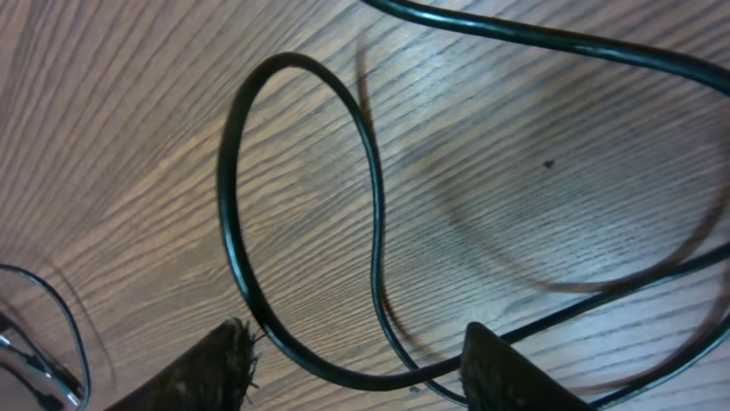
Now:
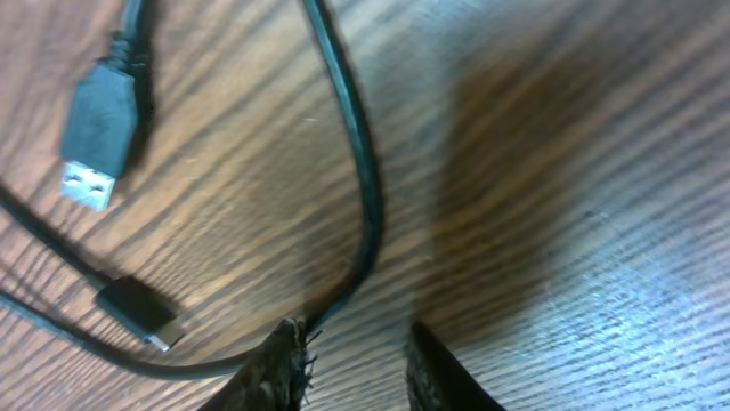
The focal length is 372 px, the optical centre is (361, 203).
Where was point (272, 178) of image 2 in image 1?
[164, 275]
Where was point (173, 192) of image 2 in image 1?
[131, 270]
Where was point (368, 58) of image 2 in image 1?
[190, 251]
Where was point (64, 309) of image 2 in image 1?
[84, 302]
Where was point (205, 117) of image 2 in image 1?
[142, 251]
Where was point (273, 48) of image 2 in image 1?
[163, 239]
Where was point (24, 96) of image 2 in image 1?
[76, 225]
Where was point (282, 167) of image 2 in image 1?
[167, 272]
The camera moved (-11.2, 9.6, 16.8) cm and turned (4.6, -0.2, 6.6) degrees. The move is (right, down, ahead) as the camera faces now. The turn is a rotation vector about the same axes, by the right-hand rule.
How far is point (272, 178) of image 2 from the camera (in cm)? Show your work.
In image 1: (164, 275)
Lens distortion: small
Without the rotation = (164, 275) rotated by (-4.6, 0.2, -6.6) degrees = (173, 329)
Disparity in y = 329 − 178 = 151 px
Pixels from centre = 329 − 203 = 126 px
Depth = (focal length × move down − pixels from centre × move ahead) / disparity = (372 × 9.6 − 126 × 16.8) / 151 = (3571.2 − 2116.8) / 151 = 1454.4 / 151 = 9.6 cm
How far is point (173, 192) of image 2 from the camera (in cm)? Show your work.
In image 1: (131, 270)
Lens distortion: small
Without the rotation = (131, 270) rotated by (-4.6, 0.2, -6.6) degrees = (139, 328)
Disparity in y = 328 − 192 = 136 px
Pixels from centre = 328 − 203 = 125 px
Depth = (focal length × move down − pixels from centre × move ahead) / disparity = (372 × 9.6 − 125 × 16.8) / 136 = (3571.2 − 2100) / 136 = 1471.2 / 136 = 10.8 cm
